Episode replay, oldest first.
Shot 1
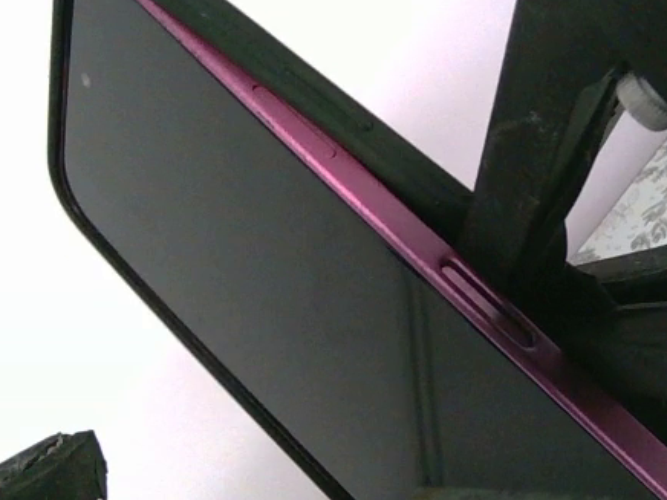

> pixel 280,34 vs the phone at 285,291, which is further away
pixel 280,34
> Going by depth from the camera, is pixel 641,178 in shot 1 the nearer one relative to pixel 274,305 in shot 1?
no
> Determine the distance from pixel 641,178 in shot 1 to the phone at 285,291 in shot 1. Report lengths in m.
0.549 m
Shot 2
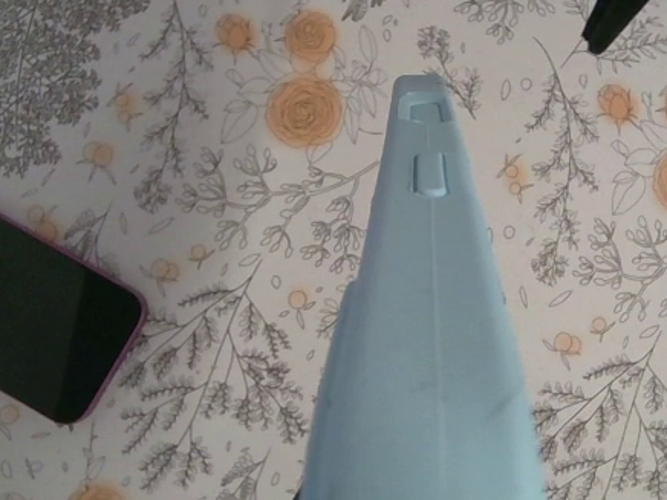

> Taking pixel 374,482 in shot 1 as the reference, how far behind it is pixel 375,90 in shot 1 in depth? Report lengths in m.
0.319 m
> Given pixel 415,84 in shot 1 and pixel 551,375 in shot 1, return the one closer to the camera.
pixel 551,375 in shot 1
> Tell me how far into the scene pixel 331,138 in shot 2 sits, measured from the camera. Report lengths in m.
0.340 m
